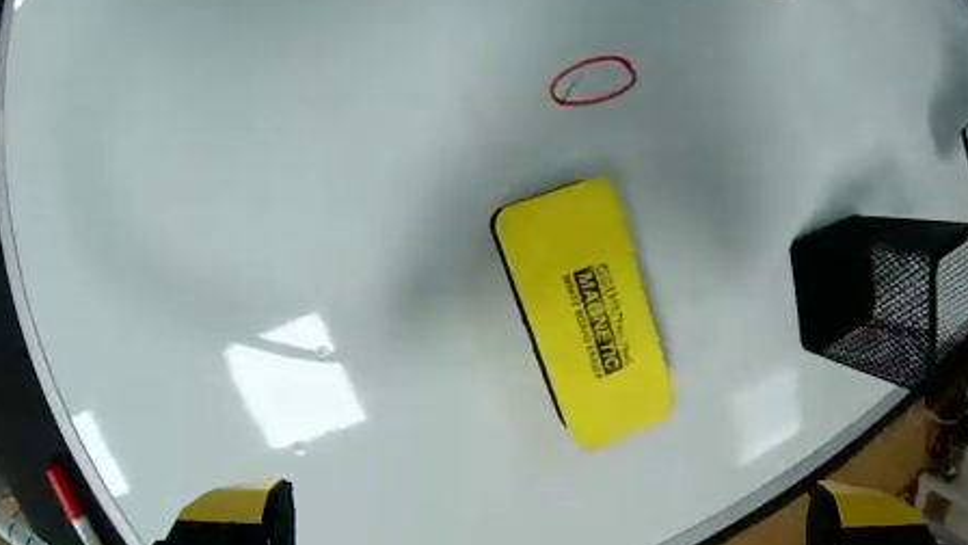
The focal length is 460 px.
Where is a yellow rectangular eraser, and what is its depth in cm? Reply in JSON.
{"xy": [567, 245], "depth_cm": 17.4}
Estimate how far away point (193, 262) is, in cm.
15.9
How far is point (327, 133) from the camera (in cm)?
16.7
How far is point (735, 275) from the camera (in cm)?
22.5
